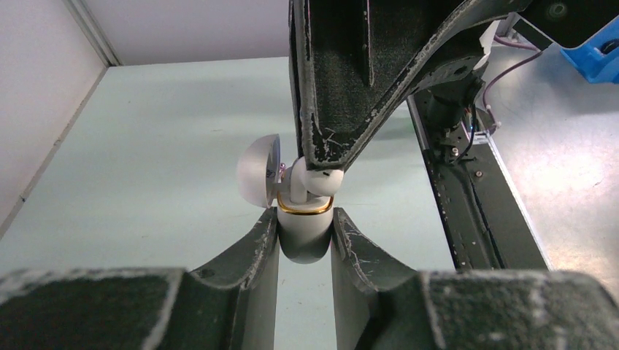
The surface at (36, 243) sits 49 centimeters from the camera.
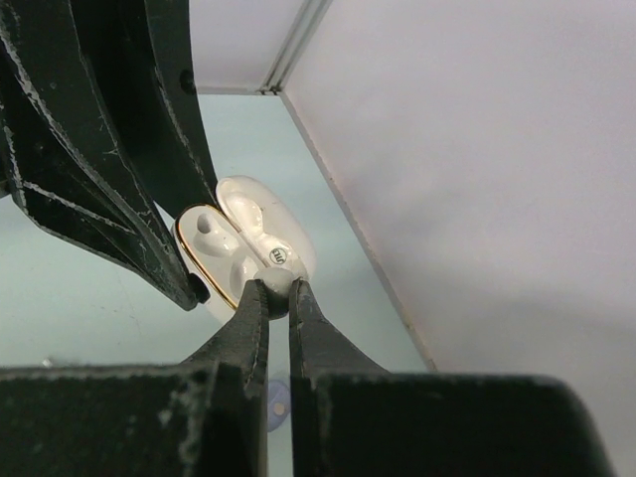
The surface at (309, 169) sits 78 centimeters from the camera.
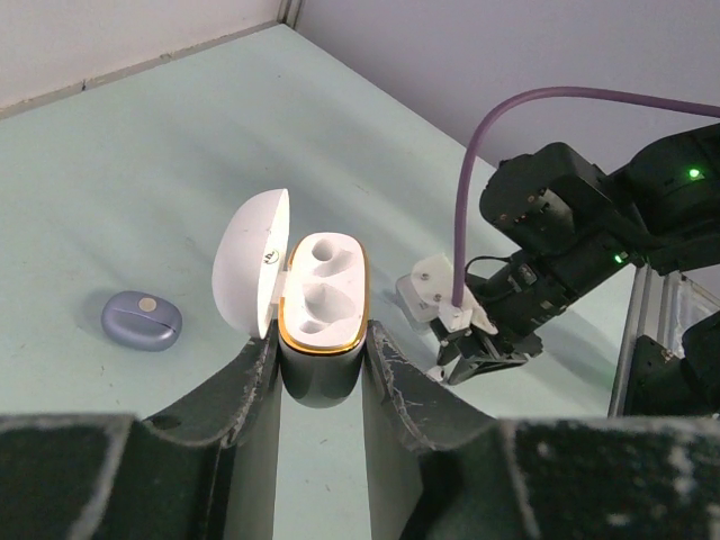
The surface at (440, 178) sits 72 centimeters from the camera.
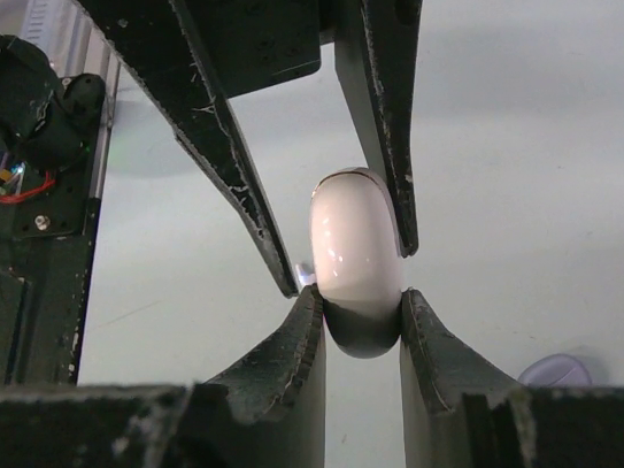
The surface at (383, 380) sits 43 centimeters from the camera.
